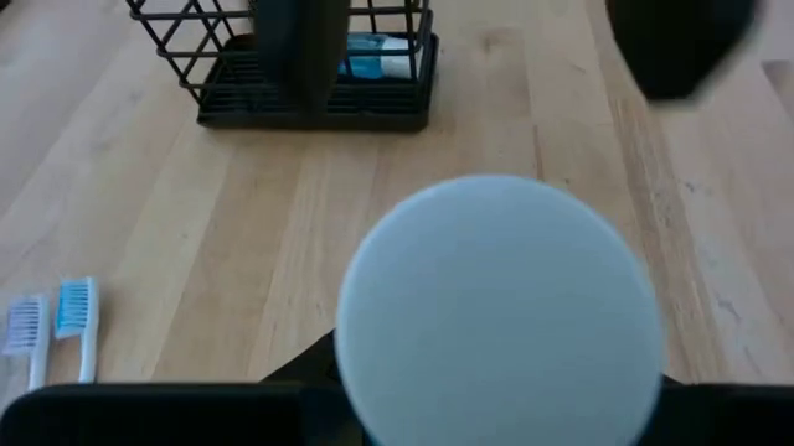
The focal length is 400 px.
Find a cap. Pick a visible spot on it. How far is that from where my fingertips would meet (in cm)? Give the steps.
Where the fingertips would meet: at (437, 297), depth ≈ 11.0 cm
Cap: at (499, 309), depth ≈ 4.7 cm
Forward = object depth - fingertip depth = 4.7 - 11.0 = -6.3 cm
Right of the fingertips ≈ 0.2 cm
Down from the fingertips ≈ -0.9 cm
Distance = sqrt(forward^2 + right^2 + down^2) = sqrt((-6.3)^2 + 0.2^2 + (-0.9)^2) = 6.4 cm
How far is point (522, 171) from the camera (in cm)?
22.7
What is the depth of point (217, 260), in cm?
21.9
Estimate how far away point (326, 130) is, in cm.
25.8
